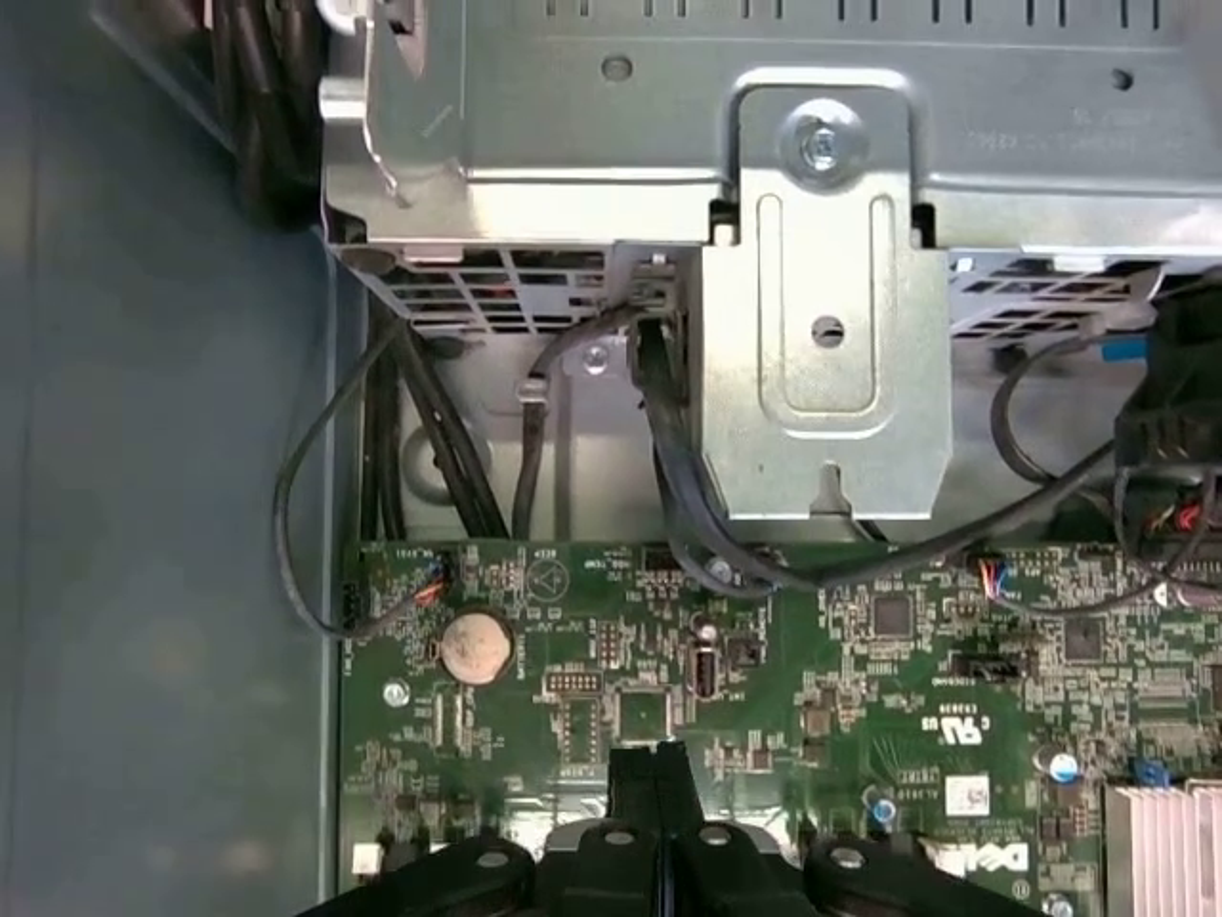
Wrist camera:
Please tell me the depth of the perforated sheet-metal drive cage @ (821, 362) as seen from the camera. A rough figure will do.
approximately 0.14 m

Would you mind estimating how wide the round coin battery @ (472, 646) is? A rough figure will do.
approximately 0.02 m

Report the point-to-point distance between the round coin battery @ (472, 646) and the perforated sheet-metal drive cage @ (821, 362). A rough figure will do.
approximately 0.13 m

